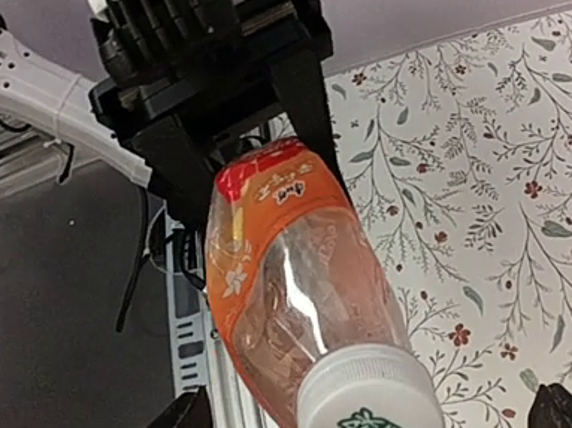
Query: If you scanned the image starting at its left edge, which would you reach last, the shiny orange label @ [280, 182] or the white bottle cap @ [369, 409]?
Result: the white bottle cap
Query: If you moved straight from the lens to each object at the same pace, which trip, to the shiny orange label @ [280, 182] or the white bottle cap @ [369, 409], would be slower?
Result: the shiny orange label
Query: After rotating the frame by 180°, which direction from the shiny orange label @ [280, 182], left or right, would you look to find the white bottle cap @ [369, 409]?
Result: left
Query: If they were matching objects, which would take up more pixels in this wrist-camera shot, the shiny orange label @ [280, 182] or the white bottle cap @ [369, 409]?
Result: the white bottle cap
